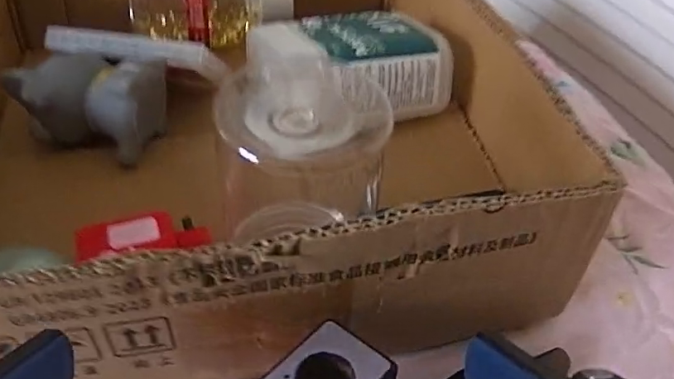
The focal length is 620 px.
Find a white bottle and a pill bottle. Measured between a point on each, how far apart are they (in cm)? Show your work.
White bottle: at (385, 58), depth ≈ 26.4 cm
Pill bottle: at (207, 8), depth ≈ 33.1 cm
Gap in the image plane ≈ 9.6 cm
Depth gap = 33.1 - 26.4 = 6.7 cm
Straight-line distance = sqrt(gap in the image plane^2 + depth gap^2) = sqrt(9.6^2 + 6.7^2) = 11.7 cm
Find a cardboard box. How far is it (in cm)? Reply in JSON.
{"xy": [443, 265], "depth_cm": 18.7}
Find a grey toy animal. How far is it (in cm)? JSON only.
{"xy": [95, 103], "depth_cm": 26.4}
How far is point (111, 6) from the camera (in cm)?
35.9
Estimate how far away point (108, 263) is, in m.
0.16
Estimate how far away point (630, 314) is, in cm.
23.4
